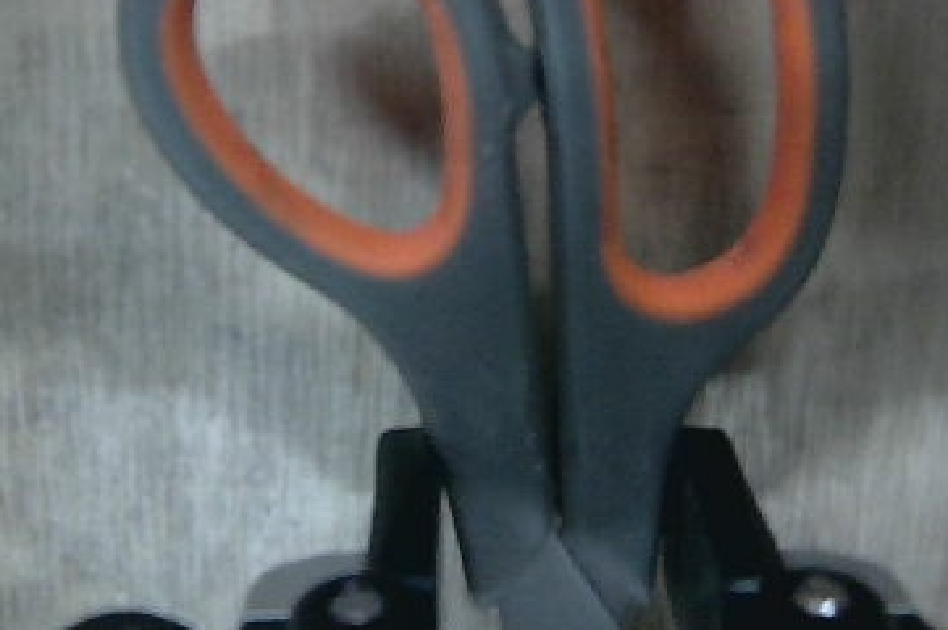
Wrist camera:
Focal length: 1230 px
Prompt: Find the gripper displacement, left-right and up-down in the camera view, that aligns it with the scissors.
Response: The gripper is lined up with the scissors once it moves 2 millimeters to the left and 9 millimeters up.

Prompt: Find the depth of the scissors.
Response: As far as I can tell, the scissors are 145 millimeters from the camera.

